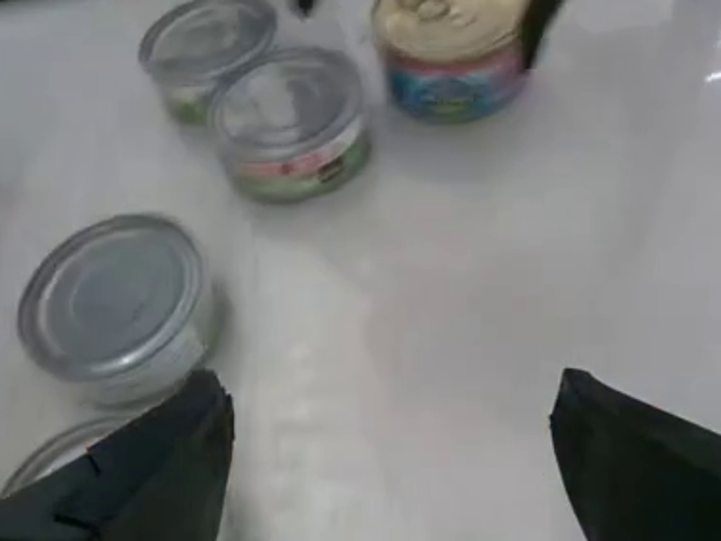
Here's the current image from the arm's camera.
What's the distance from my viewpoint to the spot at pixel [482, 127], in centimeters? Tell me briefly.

33.6 cm, roughly.

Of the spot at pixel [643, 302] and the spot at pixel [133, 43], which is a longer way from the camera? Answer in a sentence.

The spot at pixel [133, 43] lies farther out.

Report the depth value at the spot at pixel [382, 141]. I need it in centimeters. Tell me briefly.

Close to 34.2 cm.

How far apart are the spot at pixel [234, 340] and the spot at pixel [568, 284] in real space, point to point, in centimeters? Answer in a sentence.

It comes to 14.9 cm.

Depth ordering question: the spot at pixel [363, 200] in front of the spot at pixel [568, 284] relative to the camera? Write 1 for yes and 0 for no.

0

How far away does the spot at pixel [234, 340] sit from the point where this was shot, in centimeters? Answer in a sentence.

It's about 28.0 cm away.

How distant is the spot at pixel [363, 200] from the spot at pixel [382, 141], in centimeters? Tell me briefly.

Looks like 4.3 cm.

